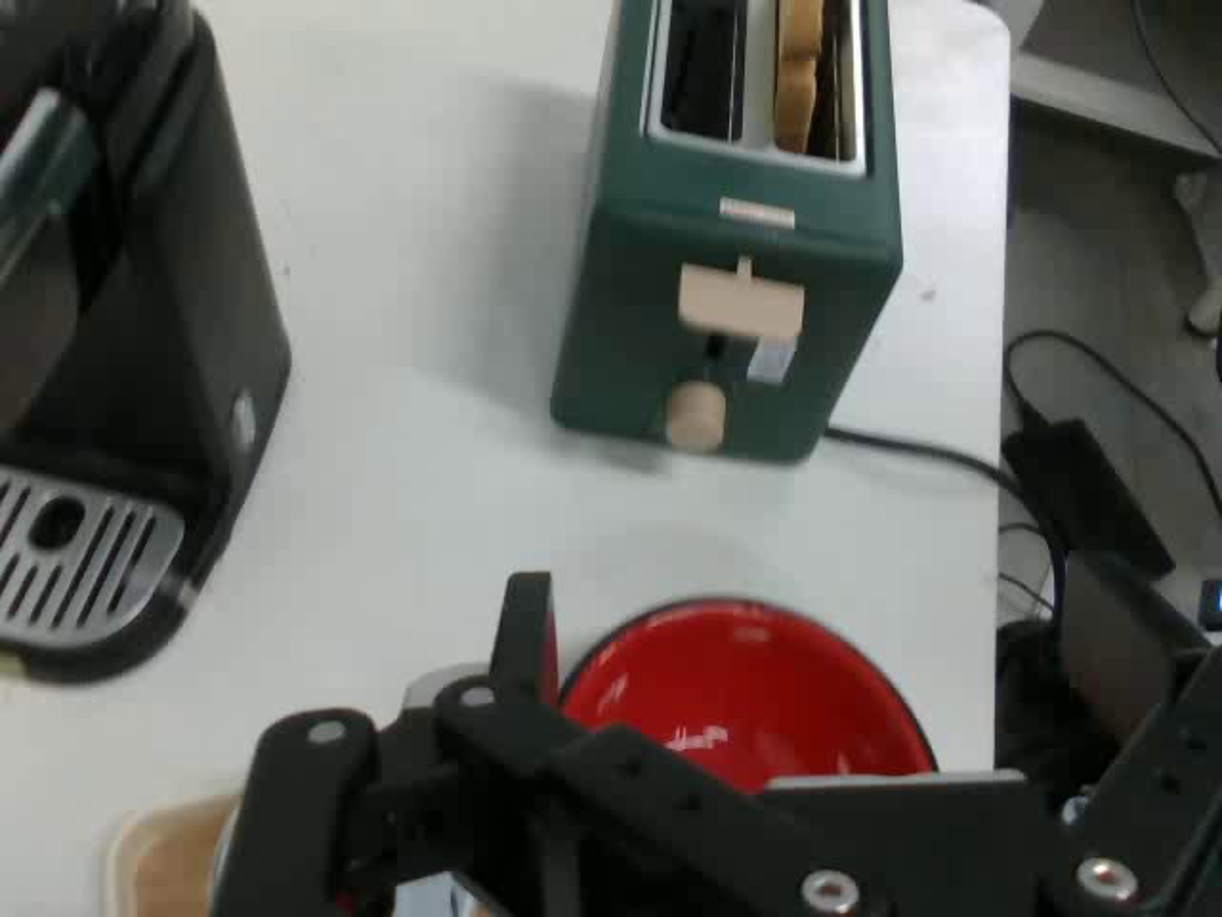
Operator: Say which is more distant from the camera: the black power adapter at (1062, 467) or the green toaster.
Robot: black power adapter
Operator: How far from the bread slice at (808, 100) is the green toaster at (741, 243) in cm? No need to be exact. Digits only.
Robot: 7
